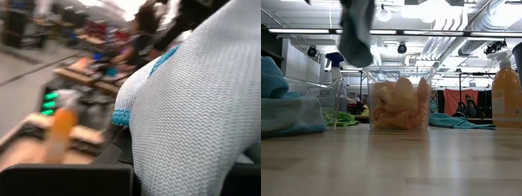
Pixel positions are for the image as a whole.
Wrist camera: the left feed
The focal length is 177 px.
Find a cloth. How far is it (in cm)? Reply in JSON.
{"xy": [205, 109], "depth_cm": 5.8}
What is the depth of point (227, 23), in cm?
6.9
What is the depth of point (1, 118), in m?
2.065
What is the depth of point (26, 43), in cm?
481.4
